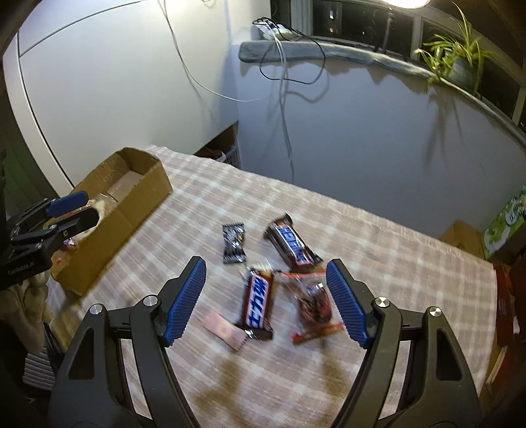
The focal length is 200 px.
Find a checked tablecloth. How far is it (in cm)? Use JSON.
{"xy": [378, 250], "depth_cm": 23.0}
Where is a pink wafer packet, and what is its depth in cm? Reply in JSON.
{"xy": [225, 331], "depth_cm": 17.7}
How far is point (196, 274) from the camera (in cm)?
9.6
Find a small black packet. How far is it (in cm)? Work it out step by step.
Pixel: (233, 244)
Endpoints: (223, 243), (243, 242)
Size in the image = sqrt((243 - 223)^2 + (243 - 242)^2) = 20 px
Physical size: about 2.5 cm
Distance from the camera = focal length * physical size / size in the image = 200 * 2.5 / 20 = 25.0 cm
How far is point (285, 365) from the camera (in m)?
0.155
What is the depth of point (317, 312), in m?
0.163
